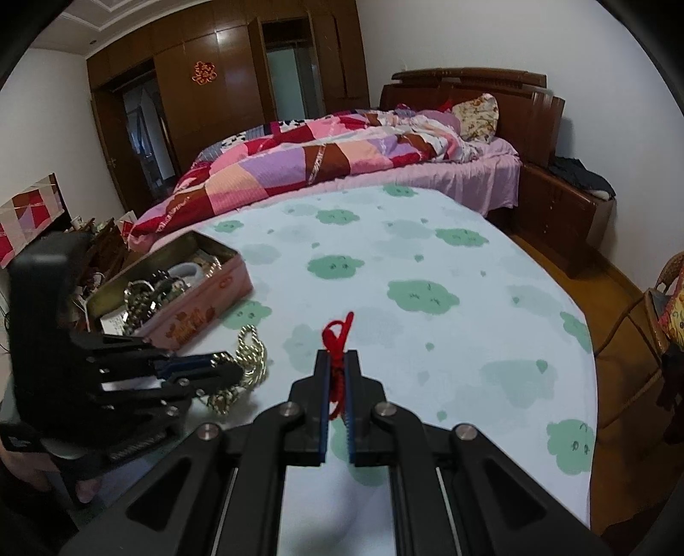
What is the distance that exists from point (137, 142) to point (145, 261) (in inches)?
171.98

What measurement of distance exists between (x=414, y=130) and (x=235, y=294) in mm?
1388

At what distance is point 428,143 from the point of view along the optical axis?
1081mm

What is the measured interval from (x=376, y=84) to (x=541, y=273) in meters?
3.575

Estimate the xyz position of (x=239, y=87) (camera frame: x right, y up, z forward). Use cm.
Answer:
(-114.0, 247.2, 230.0)

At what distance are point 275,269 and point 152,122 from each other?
499.0cm

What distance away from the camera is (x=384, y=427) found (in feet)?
0.237

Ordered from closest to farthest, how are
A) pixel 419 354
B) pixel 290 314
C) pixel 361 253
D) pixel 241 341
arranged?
pixel 419 354 < pixel 241 341 < pixel 290 314 < pixel 361 253

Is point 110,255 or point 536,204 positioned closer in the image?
point 536,204

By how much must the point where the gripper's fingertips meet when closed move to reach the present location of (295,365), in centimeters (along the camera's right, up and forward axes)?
(-3.3, -2.5, 8.3)

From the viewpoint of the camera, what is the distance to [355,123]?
4.043ft

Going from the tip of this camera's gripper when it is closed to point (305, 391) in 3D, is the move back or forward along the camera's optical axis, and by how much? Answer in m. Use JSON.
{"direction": "back", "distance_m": 0.038}

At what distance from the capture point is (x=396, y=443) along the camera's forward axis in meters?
0.064

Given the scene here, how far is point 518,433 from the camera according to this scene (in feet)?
0.414

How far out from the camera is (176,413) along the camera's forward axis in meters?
0.107

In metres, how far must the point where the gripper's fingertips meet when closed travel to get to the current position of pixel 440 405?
0.093

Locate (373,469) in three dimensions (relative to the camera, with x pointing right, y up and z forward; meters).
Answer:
(0.025, -0.111, 0.135)

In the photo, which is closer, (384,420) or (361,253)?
(384,420)

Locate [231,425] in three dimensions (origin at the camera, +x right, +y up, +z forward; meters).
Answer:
(-0.079, -0.103, 0.172)

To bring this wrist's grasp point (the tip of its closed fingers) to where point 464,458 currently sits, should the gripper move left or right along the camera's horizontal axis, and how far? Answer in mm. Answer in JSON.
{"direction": "right", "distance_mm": 34}

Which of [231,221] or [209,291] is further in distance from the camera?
[231,221]

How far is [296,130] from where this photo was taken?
1132 mm

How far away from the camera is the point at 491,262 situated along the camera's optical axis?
26.1cm

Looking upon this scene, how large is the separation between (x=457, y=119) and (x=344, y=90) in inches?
86.83

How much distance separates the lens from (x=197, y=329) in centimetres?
25.0

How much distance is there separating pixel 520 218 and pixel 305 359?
1.606m

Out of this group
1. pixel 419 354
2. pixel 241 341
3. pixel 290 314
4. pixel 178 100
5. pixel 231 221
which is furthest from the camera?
pixel 178 100
